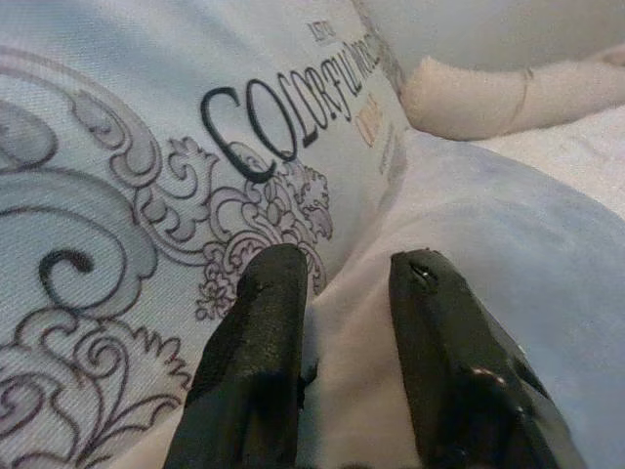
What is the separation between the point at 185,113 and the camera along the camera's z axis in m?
0.189

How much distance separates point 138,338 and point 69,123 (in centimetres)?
7.6

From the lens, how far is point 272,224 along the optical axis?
219mm

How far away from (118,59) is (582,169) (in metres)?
0.709

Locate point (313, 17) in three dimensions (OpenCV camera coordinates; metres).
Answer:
(-0.002, -0.253, 0.456)

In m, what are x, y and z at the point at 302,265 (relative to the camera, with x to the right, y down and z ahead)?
(-0.003, 0.006, 0.089)

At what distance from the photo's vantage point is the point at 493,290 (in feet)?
0.333

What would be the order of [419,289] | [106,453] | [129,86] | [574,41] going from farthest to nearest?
1. [574,41]
2. [129,86]
3. [106,453]
4. [419,289]

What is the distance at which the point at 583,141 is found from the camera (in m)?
0.749

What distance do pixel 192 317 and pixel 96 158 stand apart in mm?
66

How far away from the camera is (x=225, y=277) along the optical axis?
0.173 m

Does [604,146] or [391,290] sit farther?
[604,146]

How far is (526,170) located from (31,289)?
24.6 centimetres

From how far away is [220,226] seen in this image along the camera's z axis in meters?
0.182

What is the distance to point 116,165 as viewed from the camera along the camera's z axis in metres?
0.145

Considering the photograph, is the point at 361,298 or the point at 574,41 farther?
the point at 574,41

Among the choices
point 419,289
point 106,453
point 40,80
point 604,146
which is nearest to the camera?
point 419,289

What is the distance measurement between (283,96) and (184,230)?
0.169 metres

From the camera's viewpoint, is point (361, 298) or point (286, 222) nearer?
point (361, 298)

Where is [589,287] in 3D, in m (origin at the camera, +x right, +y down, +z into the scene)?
(0.077, 0.014, 0.112)

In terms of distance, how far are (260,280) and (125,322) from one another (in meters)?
0.071

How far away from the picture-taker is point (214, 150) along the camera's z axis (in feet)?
0.647

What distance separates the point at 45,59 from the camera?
0.136 meters
